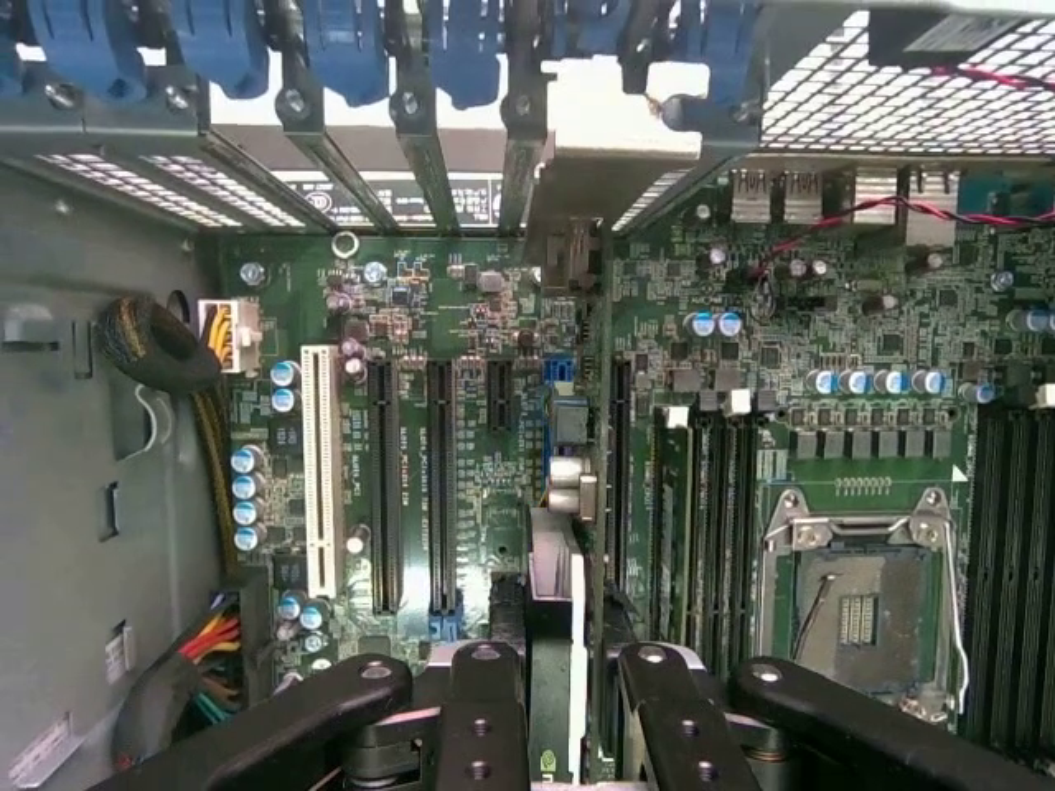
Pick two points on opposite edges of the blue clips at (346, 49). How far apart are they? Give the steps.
Actual size ≈ 1.2 cm
Edge pixels: (310, 56), (383, 44)
Size in pixels = √((383 - 310)² + (56 - 44)²) = 74 px
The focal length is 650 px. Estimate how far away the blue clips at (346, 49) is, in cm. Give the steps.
Depth = focal length · actual size / size in pixels = 650 · 1.2 / 74 = 10.5 cm
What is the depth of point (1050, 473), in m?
0.245
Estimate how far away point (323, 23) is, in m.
0.101
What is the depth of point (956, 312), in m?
0.239
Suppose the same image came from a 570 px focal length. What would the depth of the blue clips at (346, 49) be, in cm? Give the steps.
Depth = focal length · actual size / size in pixels = 570 · 1.2 / 74 = 9.2 cm
